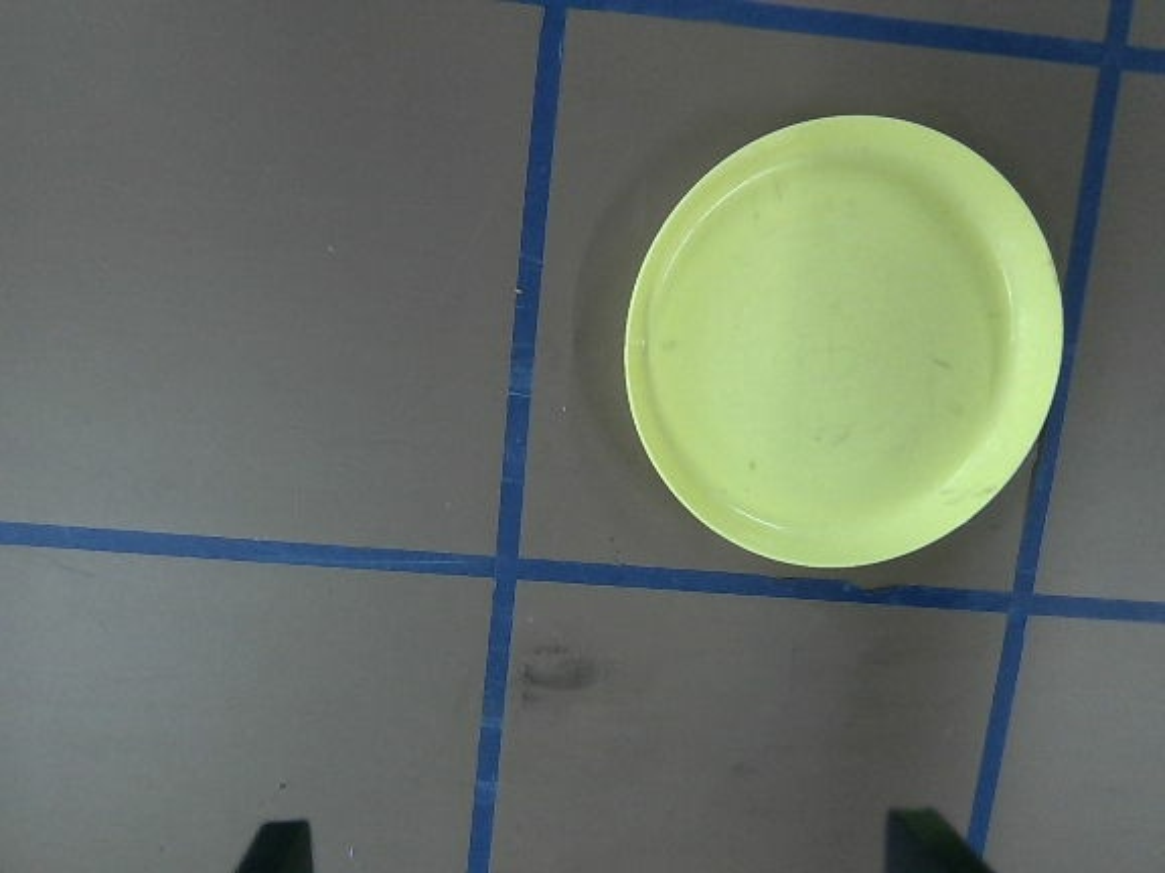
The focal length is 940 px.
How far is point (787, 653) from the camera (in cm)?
42.6
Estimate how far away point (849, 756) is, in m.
0.436
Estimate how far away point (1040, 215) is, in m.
0.397
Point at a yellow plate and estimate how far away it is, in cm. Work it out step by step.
Position in the image: (841, 341)
Endpoints: (843, 116), (843, 568)
Size in the image = 568 − 116 = 452 px
Actual size ≈ 18.6 cm
Depth = focal length × actual size ÷ size in the image = 940 × 18.6 ÷ 452 = 38.7 cm
